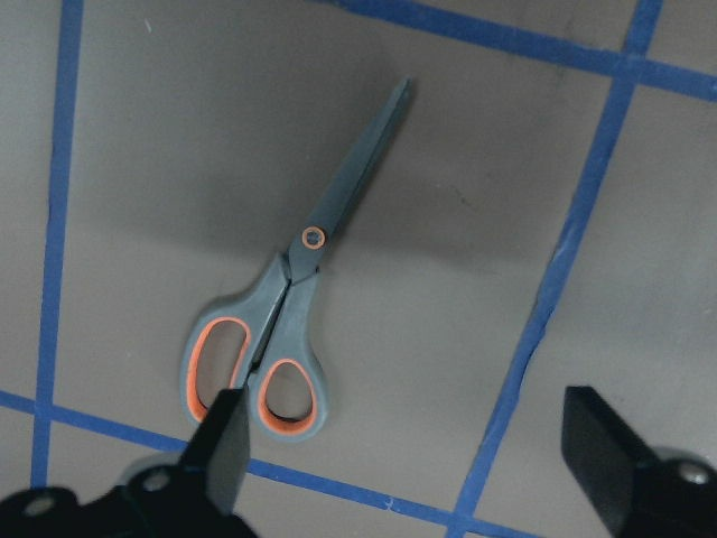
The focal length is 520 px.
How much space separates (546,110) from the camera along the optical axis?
8.82 inches

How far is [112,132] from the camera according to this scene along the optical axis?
0.241 metres

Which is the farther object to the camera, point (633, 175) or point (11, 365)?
point (11, 365)

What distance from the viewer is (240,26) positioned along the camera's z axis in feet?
0.740

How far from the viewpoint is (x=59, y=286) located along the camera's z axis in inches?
10.36

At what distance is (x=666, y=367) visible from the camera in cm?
24.5

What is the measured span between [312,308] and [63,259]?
12.8cm

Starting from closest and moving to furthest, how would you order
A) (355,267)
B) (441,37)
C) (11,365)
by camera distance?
(441,37) < (355,267) < (11,365)

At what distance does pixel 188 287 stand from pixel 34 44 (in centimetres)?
13.0

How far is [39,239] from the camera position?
10.16 inches

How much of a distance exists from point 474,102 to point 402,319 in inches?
4.09

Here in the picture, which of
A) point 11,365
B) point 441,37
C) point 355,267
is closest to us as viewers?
point 441,37

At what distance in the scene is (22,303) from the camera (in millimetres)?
267

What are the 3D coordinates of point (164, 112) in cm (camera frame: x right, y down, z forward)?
(-9.1, -7.1, 23.7)

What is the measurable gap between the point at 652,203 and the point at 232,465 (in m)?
0.207

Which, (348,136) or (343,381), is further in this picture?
(343,381)

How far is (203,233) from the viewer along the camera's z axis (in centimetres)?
24.8

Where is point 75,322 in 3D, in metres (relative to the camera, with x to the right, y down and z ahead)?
(-0.146, 0.028, 0.262)

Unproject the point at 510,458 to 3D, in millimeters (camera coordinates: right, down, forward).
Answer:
(74, 97, 262)

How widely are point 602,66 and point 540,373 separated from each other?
0.141m

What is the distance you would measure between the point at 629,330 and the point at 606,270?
0.031 meters

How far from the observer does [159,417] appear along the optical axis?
0.892 feet
